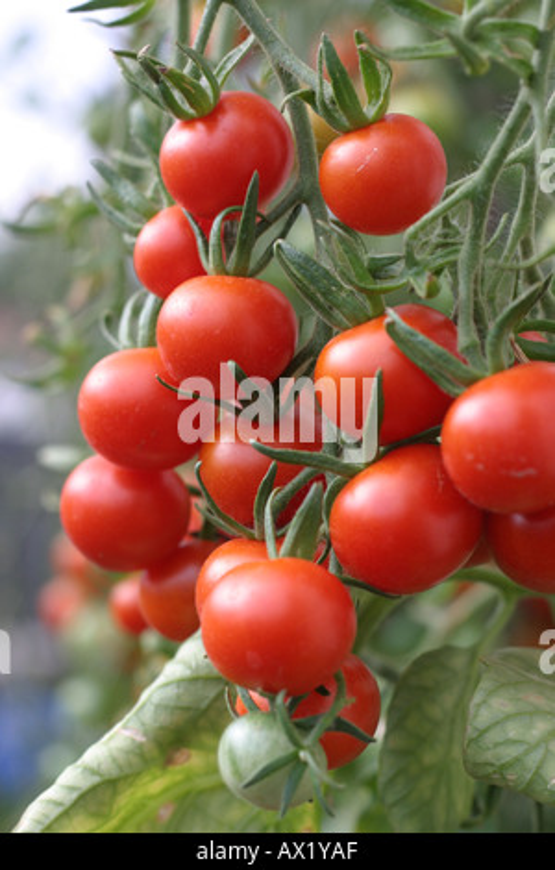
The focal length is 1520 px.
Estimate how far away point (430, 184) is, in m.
0.289
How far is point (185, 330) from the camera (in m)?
0.293
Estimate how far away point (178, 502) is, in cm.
35.6
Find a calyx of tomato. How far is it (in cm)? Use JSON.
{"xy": [182, 82], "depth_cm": 29.4}
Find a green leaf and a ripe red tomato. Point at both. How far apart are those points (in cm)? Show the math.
Green leaf: pixel (139, 756), depth ≈ 33.9 cm
Ripe red tomato: pixel (278, 626), depth ≈ 26.7 cm
Difference across the image ≈ 4.9 cm
Depth difference = 33.9 − 26.7 = 7.2 cm
Total distance = √(difference across the image² + depth difference²) = √(4.9² + 7.2²) = 8.7 cm
